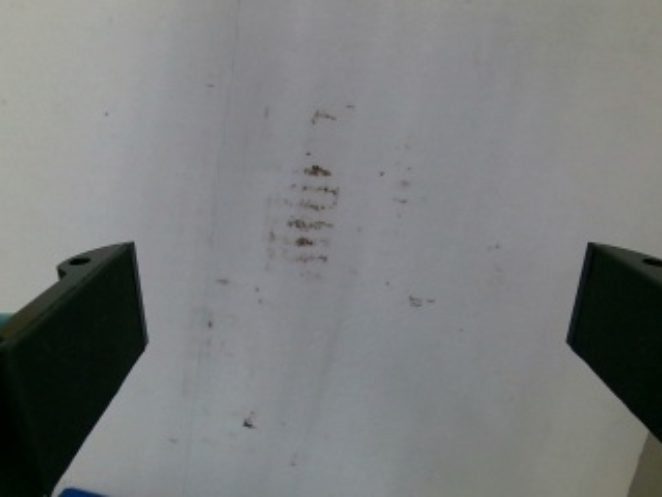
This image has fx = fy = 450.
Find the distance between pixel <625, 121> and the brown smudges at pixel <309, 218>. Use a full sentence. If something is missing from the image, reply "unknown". distance from pixel <625, 121> to the brown smudges at pixel <309, 218> is roughly 19.4 cm
